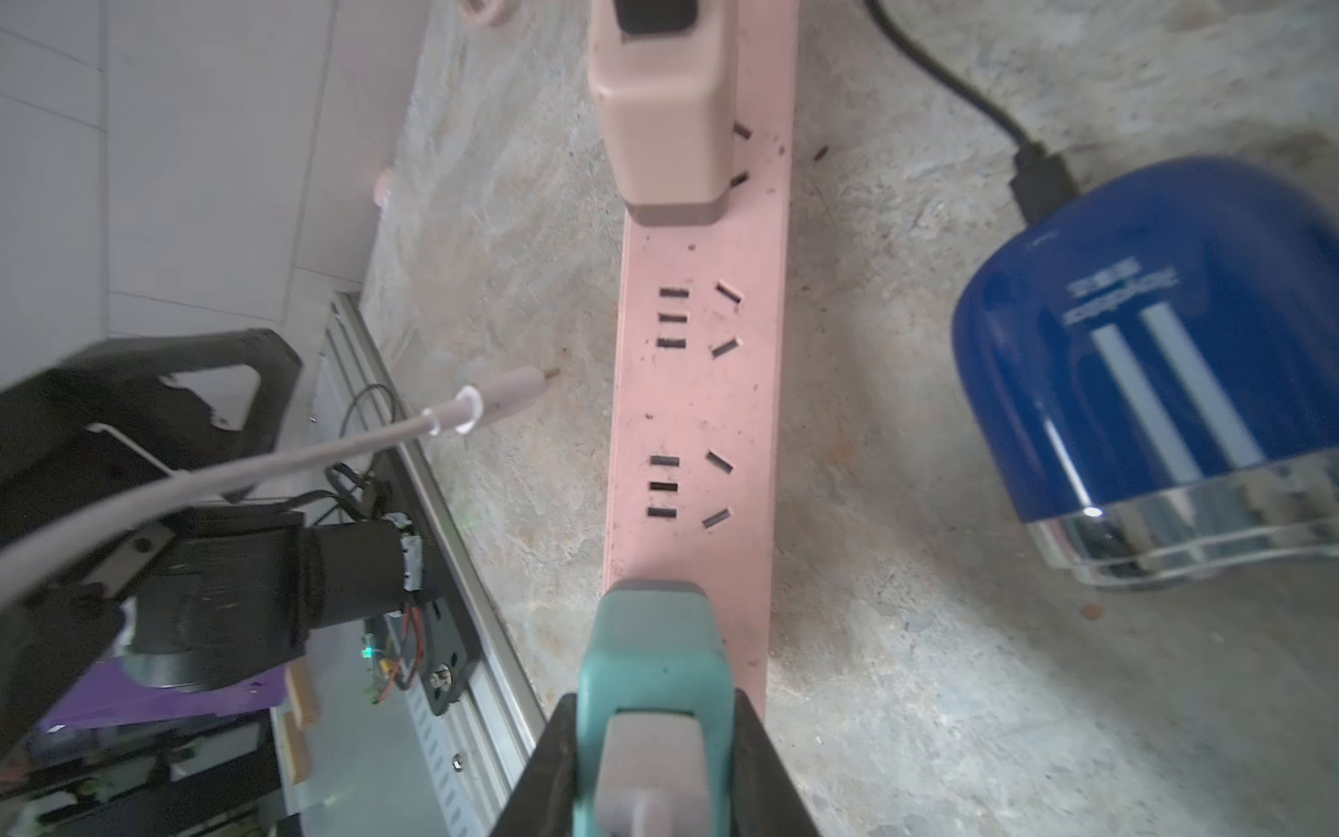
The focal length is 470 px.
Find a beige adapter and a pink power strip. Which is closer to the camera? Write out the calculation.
Beige adapter: pixel (662, 44), depth ≈ 8.7 cm
Pink power strip: pixel (704, 277), depth ≈ 11.4 cm
Depths: 8.7 < 11.4
Closer: beige adapter
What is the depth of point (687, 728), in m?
0.071
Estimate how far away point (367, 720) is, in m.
0.416
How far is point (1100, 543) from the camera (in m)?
0.087
